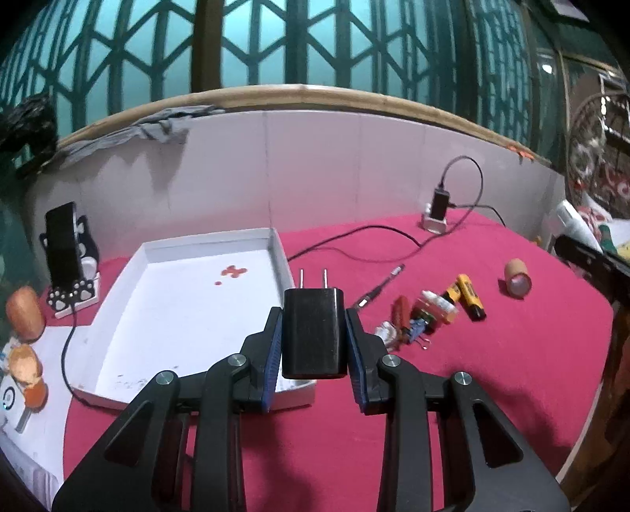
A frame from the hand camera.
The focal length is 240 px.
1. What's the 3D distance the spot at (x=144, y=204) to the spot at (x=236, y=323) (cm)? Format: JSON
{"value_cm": 30.0}
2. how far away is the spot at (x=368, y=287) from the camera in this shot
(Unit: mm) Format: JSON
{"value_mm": 346}
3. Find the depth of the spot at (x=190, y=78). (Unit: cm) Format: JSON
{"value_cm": 39.0}
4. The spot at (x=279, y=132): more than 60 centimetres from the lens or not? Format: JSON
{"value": false}
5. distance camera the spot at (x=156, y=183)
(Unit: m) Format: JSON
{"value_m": 0.361}
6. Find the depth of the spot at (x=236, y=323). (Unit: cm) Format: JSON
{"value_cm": 27.4}
